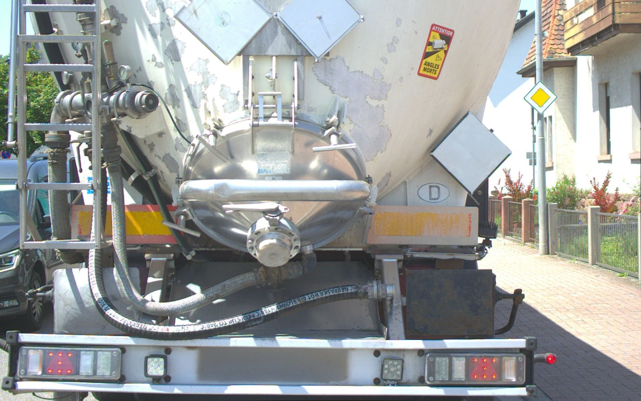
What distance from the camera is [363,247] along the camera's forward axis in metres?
5.74

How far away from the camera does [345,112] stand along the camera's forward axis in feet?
16.6

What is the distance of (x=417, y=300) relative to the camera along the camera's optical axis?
5.34 meters

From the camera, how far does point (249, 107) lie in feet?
16.5

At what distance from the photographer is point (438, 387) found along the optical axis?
16.5ft

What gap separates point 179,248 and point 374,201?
100 centimetres

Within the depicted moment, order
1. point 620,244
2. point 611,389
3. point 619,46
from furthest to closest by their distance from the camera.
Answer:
point 619,46 → point 620,244 → point 611,389

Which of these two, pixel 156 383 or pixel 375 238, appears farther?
pixel 375 238

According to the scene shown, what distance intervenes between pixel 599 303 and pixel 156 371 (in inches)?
334

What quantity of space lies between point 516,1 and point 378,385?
6.52ft

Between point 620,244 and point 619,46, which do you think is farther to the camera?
point 619,46

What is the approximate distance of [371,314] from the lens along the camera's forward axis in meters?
5.68

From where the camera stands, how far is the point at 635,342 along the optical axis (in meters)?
10.3

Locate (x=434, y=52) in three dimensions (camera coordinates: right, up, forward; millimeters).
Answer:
(537, 662, 5290)

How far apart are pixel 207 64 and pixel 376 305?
1.32 m

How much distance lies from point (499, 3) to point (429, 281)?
4.57 ft

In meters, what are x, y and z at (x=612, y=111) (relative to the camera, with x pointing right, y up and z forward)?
(7.05, 2.01, 27.41)

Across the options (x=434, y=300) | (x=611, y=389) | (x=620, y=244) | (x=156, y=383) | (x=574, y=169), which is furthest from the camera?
(x=574, y=169)

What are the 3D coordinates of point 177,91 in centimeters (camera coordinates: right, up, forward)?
(-64, 47, 516)

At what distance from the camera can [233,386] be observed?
17.0 ft

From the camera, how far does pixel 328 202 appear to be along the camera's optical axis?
4.95 meters

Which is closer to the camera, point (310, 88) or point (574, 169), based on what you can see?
point (310, 88)

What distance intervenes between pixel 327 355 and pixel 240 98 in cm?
118
